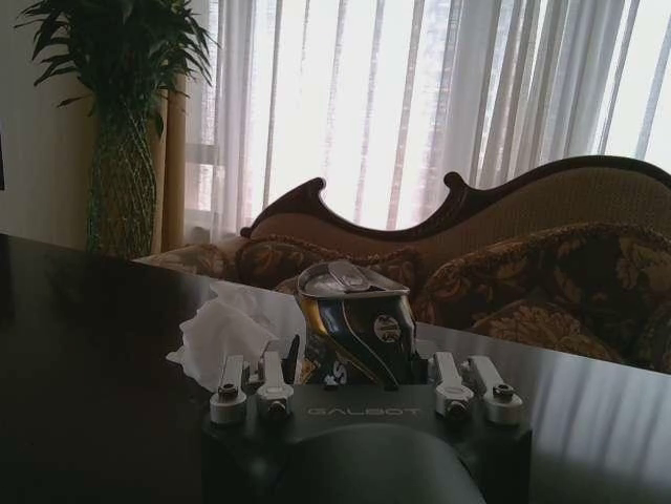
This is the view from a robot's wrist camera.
please estimate depth for the spot at (370, 119)
I need it in feet. Digits only. 7.1
please estimate depth for the spot at (226, 74)
I need it in feet. Digits only. 7.9
please estimate depth for the spot at (358, 123)
I need it in feet. Digits only. 7.2
please estimate depth for the spot at (434, 301)
I need it in feet. Digits only. 4.4
please estimate depth for the spot at (334, 123)
I need it in feet. Digits only. 7.4
please estimate depth for the spot at (99, 50)
I need it in feet. Digits only. 5.6
Estimate the camera's range to the spot at (522, 300). I need it in feet. Digits only. 4.0
